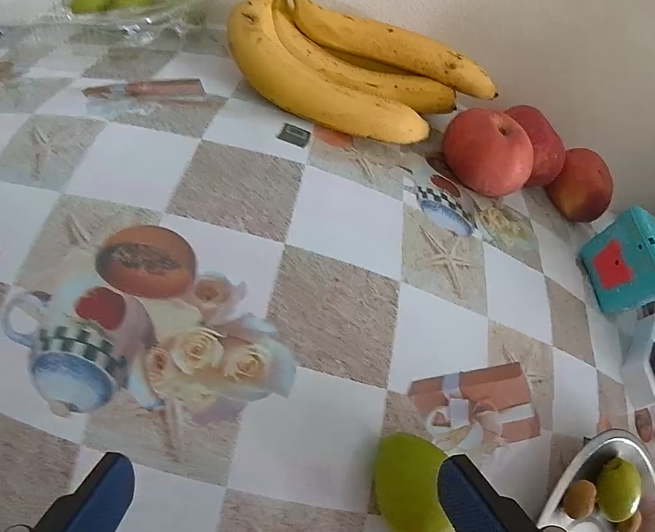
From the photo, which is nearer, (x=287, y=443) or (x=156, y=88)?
(x=287, y=443)

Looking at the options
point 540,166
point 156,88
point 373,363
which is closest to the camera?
point 373,363

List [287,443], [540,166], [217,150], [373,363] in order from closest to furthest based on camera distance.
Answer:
[287,443] → [373,363] → [217,150] → [540,166]

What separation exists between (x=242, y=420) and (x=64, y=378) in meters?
0.083

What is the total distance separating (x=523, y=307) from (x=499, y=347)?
45mm

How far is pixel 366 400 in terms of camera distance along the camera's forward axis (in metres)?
0.168

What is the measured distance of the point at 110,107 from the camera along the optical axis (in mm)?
213

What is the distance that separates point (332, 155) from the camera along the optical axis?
242mm

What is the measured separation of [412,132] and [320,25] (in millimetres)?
110

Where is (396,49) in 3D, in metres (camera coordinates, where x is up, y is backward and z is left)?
(0.174, -0.259, -0.058)

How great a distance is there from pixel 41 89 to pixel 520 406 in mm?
408

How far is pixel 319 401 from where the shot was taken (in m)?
0.161

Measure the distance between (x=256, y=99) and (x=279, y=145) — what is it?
2.21 inches

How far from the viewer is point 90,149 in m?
0.190

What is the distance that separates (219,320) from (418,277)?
0.375 ft

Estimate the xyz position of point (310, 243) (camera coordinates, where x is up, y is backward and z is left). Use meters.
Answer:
(0.012, -0.200, 0.009)

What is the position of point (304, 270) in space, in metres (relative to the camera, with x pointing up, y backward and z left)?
(-0.002, -0.191, 0.012)

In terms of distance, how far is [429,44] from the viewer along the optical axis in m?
0.259

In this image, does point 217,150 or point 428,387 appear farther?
point 217,150

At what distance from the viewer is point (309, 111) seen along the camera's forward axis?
244 millimetres

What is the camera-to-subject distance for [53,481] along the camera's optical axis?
104 mm

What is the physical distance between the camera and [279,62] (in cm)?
23.3
